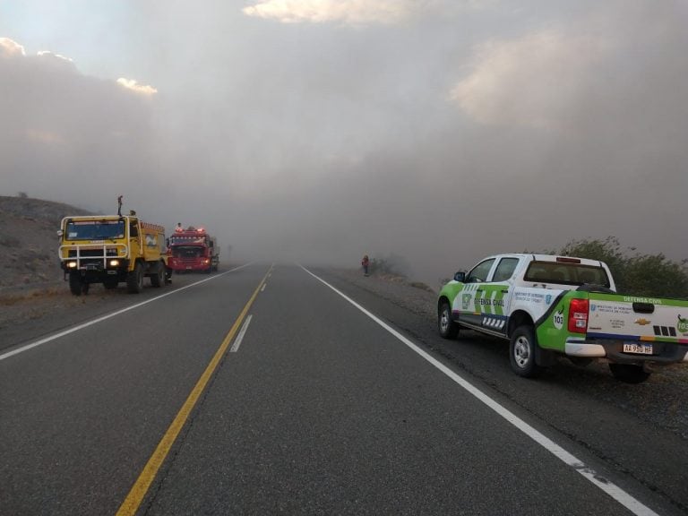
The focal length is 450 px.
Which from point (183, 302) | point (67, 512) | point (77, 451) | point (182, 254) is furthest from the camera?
point (182, 254)

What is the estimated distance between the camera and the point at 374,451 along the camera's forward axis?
153 inches

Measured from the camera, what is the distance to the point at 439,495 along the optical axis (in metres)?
3.17

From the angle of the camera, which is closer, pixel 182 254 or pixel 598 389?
pixel 598 389

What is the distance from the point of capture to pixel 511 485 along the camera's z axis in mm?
3344

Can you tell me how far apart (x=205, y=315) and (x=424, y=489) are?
9.39 metres

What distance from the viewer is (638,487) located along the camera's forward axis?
11.0 ft

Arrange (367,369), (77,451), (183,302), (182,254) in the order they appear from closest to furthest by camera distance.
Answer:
(77,451)
(367,369)
(183,302)
(182,254)

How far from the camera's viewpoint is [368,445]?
3.99 metres

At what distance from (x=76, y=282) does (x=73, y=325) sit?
24.0ft

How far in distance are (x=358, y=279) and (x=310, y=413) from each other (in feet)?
80.7

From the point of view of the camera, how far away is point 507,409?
500cm

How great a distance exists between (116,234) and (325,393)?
14.0 metres

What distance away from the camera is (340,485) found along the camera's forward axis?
3.28 meters

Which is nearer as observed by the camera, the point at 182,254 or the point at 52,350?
the point at 52,350

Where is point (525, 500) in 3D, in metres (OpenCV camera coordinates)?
(1.26, 1.69, 3.14)

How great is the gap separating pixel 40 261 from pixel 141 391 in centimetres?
3081

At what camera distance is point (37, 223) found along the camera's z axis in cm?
4081

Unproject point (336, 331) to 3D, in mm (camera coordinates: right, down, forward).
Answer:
(-162, 1577, 9633)

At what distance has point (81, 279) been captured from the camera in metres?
16.6

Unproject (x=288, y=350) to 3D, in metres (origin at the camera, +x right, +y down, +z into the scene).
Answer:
(-0.96, 1.59, 7.73)

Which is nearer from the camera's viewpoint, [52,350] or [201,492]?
[201,492]

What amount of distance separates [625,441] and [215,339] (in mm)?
6750
